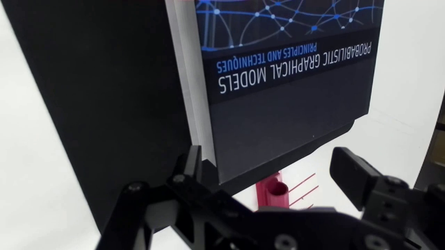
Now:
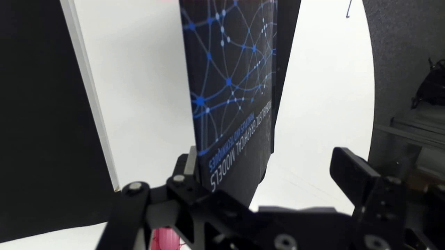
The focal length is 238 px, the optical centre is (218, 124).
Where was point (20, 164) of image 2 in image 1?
[131, 162]
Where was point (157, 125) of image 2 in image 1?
hidden
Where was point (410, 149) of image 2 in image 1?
out of view
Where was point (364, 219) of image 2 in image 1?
on the gripper
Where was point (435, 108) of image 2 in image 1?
out of view
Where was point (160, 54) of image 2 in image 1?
out of view
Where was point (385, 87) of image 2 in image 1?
out of view
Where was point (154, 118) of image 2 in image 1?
hidden
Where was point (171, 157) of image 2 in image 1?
hidden
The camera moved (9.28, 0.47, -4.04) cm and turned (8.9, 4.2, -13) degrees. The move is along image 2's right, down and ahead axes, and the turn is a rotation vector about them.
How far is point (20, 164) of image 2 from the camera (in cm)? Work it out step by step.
Match in image 1: (131, 162)
Lens distortion: small
With the camera's turn undone = (131, 162) rotated by (-8.9, -4.2, 13) degrees = (96, 178)
Parallax in x = 96 - 20 = 76 px
Pixels from centre = 96 - 218 = -122 px
Depth = (focal length * move right - pixels from centre * move ahead) / parallax = (238 * 9.28 - (-122) * (-4.04)) / 76 = (2208.64 - 492.88) / 76 = 1715.76 / 76 = 22.6 cm
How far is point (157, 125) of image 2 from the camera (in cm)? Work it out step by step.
Match in image 1: hidden, so can't triangulate
Estimated depth: about 28.4 cm
